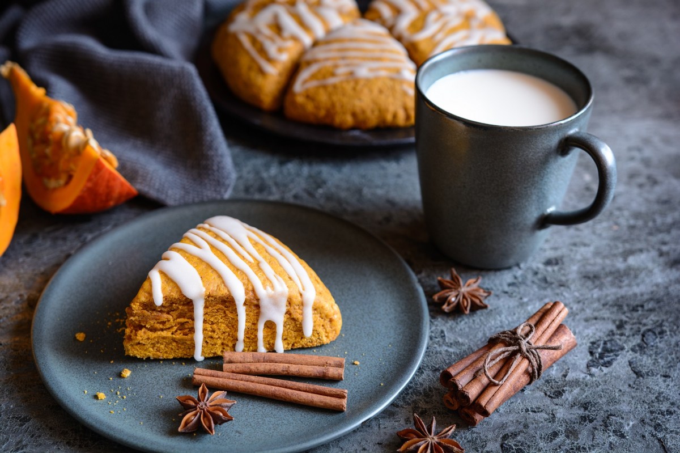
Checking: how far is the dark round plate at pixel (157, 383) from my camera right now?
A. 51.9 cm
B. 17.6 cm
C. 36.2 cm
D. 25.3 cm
A. 51.9 cm
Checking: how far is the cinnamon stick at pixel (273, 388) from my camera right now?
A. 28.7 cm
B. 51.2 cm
B. 51.2 cm
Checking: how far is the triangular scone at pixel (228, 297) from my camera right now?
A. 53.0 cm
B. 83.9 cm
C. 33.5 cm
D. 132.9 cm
A. 53.0 cm
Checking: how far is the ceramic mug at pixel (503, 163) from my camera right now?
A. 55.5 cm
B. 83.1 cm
A. 55.5 cm
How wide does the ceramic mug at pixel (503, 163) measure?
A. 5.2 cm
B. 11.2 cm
B. 11.2 cm
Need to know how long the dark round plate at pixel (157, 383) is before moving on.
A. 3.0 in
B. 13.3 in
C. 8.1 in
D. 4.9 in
C. 8.1 in
